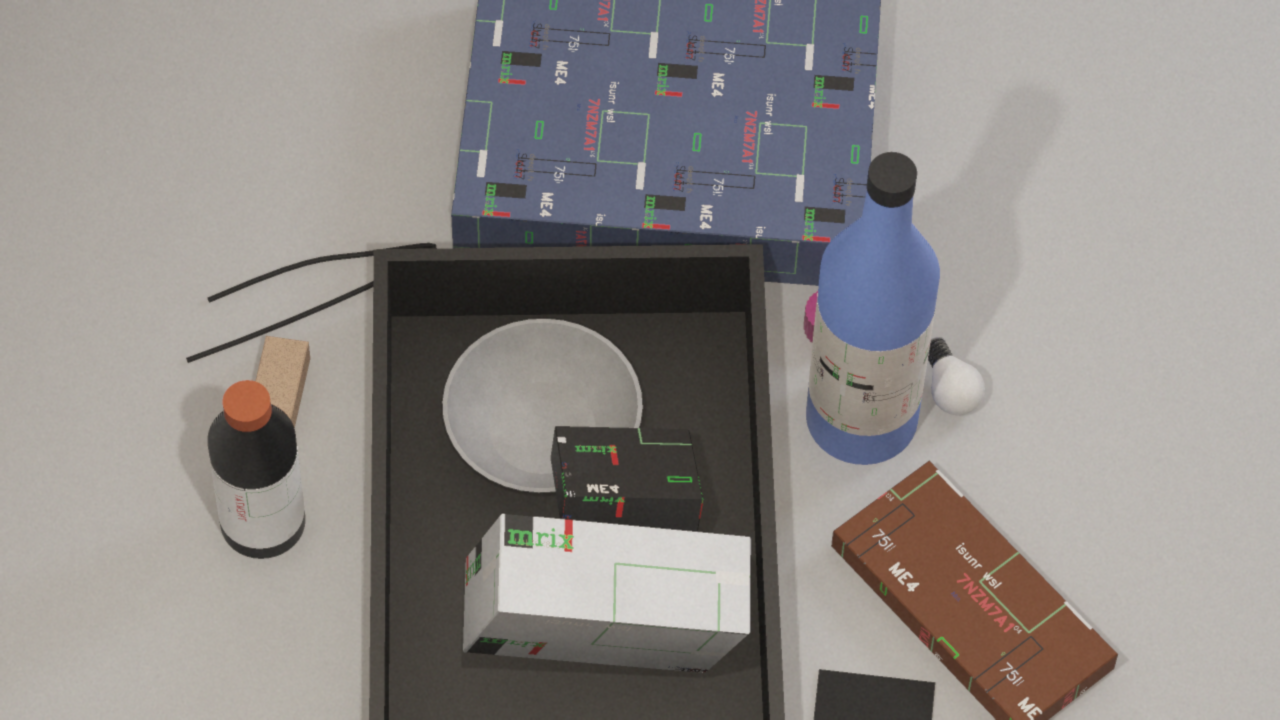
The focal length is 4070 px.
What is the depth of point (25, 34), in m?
2.89
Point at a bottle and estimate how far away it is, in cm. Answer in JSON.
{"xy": [873, 324], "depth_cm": 256.7}
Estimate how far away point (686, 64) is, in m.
2.82
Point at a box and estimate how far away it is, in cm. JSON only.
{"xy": [973, 599], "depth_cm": 264.8}
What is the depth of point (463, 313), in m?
2.77
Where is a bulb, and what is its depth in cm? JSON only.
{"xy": [953, 380], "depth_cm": 271.8}
